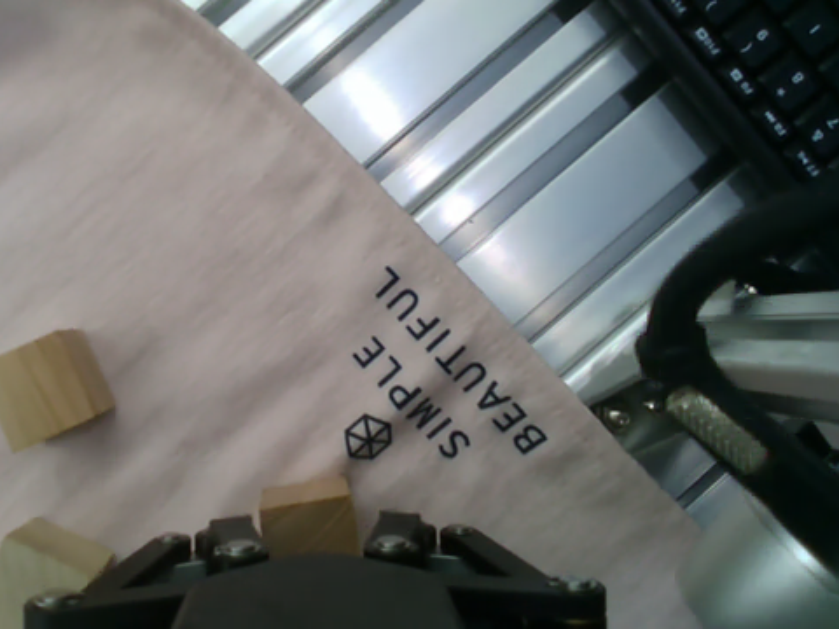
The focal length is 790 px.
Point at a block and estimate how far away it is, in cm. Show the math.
Pixel: (48, 392)
Edges: (26, 345), (64, 430)
Apparent span = √((64 - 26)² + (430 - 345)²) = 93 px
Actual span ≈ 2.9 cm
Depth = focal length · actual span / apparent span = 790 · 2.9 / 93 = 24.6 cm
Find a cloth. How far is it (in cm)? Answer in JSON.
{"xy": [51, 168], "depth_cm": 27.8}
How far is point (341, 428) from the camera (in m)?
0.278
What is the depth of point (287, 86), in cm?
28.6
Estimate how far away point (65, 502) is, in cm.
27.7
